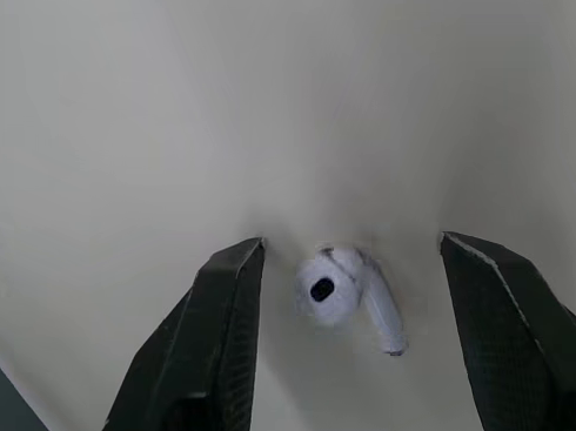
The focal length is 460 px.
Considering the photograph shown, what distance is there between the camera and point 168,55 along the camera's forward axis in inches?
3.64

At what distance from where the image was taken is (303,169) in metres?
0.098

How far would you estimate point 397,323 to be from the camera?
103mm

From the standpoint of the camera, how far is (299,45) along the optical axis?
0.090 meters

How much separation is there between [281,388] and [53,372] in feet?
0.183

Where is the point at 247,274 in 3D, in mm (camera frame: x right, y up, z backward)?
(-8, -11, -87)

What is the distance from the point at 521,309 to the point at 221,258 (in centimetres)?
5.1

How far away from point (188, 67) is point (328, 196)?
0.039 m

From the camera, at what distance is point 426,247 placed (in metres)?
0.102

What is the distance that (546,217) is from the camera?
0.097 m

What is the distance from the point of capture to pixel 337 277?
0.103 meters

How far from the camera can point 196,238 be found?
0.345ft

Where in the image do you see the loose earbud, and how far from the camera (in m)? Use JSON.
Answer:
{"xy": [345, 295], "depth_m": 0.104}

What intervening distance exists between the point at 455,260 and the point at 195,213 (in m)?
0.057

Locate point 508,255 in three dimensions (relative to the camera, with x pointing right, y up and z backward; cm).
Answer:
(3.9, -0.7, -7.8)
